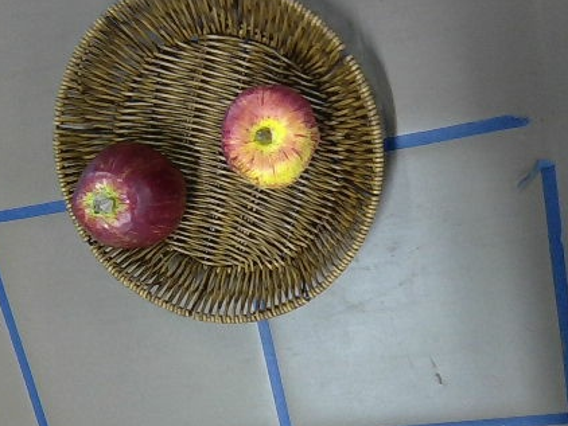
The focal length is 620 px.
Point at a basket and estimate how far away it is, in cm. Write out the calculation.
Location: (154, 75)
Edges: (54, 149), (382, 149)
Size in pixels = 382 − 54 = 328 px
Actual size ≈ 25.2 cm
Distance = focal length × actual size ÷ size in pixels = 620 × 25.2 ÷ 328 = 47.6 cm
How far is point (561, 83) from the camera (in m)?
0.433
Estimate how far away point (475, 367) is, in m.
0.495
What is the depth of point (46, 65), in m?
0.498
